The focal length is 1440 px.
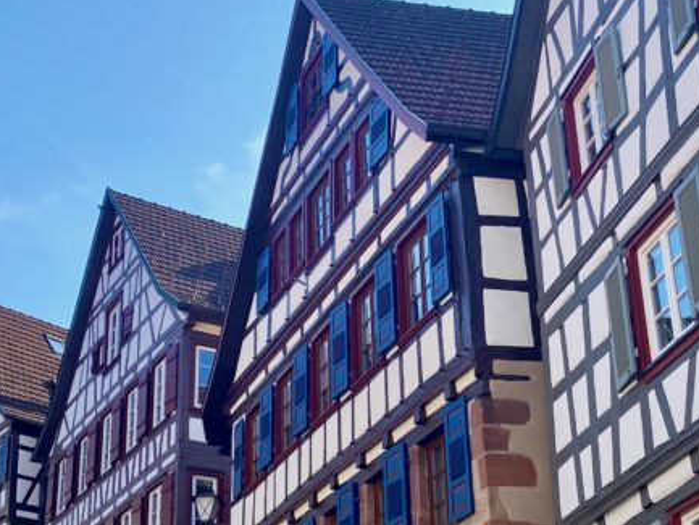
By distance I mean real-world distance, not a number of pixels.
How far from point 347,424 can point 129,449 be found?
10.2 metres

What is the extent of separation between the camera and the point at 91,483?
95.2 feet

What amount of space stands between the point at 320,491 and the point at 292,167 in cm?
535

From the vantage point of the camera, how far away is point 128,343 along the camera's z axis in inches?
1124

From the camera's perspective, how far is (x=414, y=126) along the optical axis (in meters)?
16.7

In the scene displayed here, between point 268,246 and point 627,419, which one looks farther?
point 268,246

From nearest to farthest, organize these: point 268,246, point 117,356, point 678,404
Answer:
point 678,404, point 268,246, point 117,356

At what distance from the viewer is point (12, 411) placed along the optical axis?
110 ft

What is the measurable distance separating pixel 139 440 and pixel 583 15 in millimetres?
14994

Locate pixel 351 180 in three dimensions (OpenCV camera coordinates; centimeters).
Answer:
(3, -109, 1923)

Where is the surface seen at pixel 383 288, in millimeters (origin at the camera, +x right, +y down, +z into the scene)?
(413, 313, 17365)

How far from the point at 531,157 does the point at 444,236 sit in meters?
1.30

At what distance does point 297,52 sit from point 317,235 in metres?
3.27

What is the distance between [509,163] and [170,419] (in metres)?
11.3

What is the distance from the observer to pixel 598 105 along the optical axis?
44.9 ft

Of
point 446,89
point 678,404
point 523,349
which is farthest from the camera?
point 446,89

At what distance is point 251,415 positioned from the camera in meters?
21.9

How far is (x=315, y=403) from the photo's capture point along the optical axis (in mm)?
19167

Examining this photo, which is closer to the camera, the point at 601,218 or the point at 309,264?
the point at 601,218

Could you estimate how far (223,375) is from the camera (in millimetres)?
23234

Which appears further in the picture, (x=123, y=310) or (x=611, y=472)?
(x=123, y=310)

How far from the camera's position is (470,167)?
16006mm

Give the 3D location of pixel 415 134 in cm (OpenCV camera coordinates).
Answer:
(79, -151, 1709)
